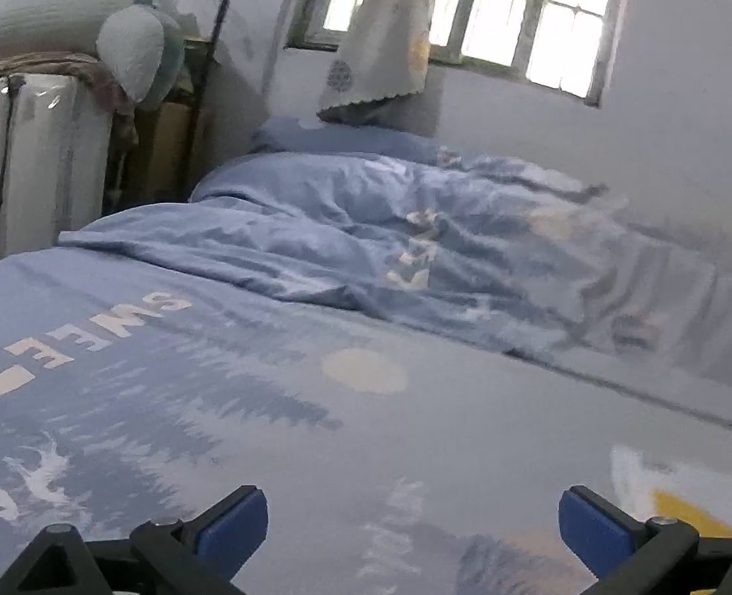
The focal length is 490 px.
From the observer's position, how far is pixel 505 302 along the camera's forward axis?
715mm

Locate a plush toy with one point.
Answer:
(58, 19)

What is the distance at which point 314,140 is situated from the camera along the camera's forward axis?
1.29 metres

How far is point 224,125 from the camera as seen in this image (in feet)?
4.81

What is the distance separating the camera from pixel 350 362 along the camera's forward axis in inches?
18.43

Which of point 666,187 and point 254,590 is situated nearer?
point 254,590

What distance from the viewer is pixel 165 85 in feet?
3.19

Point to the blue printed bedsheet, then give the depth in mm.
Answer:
[123, 413], 309 mm

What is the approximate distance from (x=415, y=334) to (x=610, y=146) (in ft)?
3.35

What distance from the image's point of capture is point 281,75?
4.662 feet

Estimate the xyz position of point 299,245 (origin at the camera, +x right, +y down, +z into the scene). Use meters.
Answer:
(-0.109, -0.086, 0.801)

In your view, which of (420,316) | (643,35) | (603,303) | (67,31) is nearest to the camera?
(420,316)

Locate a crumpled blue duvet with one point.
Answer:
[419,242]

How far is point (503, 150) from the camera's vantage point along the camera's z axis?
4.270 feet

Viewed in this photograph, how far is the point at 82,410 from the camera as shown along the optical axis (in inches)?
11.77

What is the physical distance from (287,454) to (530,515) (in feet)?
0.54

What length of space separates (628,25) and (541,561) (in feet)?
4.82

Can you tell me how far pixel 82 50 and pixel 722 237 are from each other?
1.62m

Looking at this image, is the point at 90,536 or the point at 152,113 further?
the point at 152,113

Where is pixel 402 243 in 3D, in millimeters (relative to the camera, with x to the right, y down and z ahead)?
(62, -96, 860)
